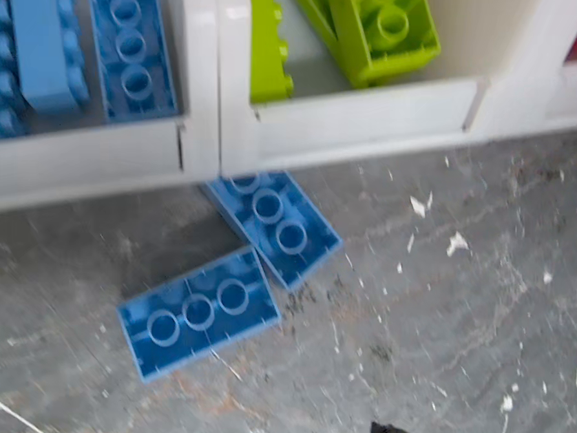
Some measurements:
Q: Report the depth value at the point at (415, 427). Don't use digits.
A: Twenty-two centimetres.
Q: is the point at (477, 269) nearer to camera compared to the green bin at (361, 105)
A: Nope.
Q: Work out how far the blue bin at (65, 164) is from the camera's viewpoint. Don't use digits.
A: Sixteen centimetres.
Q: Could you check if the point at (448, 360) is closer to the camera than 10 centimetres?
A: Nope.
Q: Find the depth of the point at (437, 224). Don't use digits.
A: Twenty-four centimetres.
